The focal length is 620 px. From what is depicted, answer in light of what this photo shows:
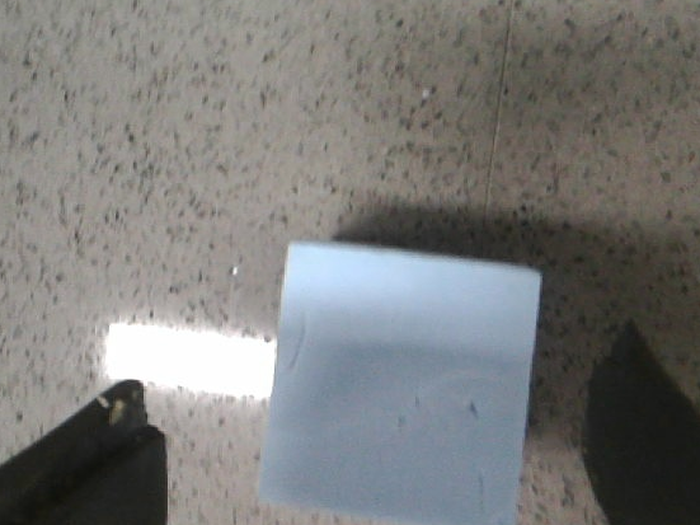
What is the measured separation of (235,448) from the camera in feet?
0.686

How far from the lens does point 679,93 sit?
192 mm

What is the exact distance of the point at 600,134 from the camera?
0.195m

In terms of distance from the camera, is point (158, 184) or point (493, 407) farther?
point (158, 184)

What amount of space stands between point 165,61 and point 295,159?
0.179ft

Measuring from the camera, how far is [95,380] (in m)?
0.213

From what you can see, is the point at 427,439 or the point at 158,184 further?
the point at 158,184

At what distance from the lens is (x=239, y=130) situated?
0.206 metres

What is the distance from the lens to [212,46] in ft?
0.678

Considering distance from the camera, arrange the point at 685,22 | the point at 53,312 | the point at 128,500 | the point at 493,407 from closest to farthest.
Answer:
the point at 128,500
the point at 493,407
the point at 685,22
the point at 53,312

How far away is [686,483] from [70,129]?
203mm

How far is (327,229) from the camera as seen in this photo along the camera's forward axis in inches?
8.03

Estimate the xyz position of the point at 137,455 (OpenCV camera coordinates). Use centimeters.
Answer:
(-3.5, 3.2, 10.7)

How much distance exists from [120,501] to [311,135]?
0.433ft

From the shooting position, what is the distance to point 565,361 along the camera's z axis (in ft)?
0.648

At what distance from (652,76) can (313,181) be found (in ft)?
0.362

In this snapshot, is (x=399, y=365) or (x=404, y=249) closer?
(x=399, y=365)

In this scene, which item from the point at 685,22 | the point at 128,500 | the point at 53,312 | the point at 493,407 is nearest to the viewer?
the point at 128,500

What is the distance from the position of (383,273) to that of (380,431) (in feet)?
0.118

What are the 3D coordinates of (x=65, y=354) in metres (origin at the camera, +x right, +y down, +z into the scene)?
(-0.096, 0.031, 0.214)

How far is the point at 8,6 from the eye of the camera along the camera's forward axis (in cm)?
21.3

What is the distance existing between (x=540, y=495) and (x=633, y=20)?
0.494ft

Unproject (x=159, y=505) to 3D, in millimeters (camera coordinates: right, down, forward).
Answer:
(-35, 44, 117)
